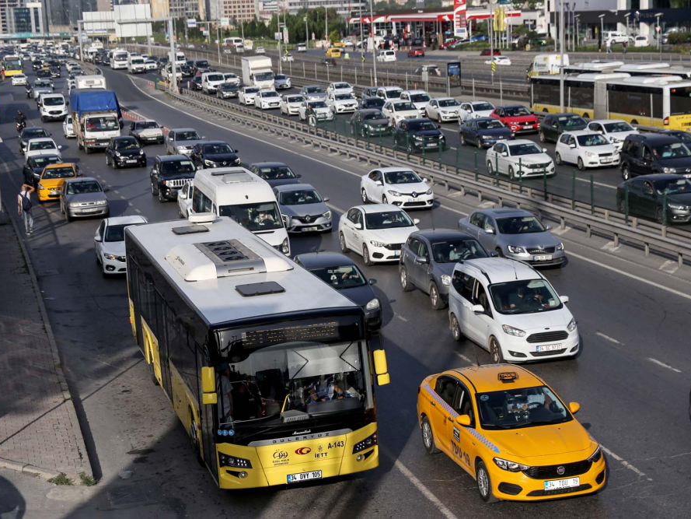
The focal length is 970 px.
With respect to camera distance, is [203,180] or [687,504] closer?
[687,504]

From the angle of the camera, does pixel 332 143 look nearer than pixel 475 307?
No

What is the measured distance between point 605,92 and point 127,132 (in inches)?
1150

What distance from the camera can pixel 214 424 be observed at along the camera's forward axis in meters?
11.5

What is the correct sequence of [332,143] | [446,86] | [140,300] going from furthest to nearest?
[446,86]
[332,143]
[140,300]

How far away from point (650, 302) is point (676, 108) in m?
25.0

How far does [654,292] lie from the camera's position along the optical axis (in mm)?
21719

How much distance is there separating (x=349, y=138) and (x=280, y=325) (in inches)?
1425

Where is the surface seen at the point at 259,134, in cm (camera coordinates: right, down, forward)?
(-503, -729, 5628)

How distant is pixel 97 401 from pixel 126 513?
4.84 m

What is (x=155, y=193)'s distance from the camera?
37.7m

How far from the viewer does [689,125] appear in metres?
43.6

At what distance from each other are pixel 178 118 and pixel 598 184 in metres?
40.1

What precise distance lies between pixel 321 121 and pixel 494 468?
132ft

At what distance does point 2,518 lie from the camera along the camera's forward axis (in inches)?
459

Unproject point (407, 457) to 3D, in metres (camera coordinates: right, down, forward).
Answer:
(0.87, 2.76, 13.50)

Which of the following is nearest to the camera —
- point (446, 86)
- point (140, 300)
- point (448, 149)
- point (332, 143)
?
point (140, 300)

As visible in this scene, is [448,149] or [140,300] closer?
[140,300]

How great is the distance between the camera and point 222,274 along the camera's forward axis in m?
13.5

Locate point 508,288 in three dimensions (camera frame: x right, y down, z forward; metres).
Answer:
(3.00, 0.53, 17.82)

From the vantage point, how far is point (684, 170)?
32780 millimetres

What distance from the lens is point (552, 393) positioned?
12497 mm

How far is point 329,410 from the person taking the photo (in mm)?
11491
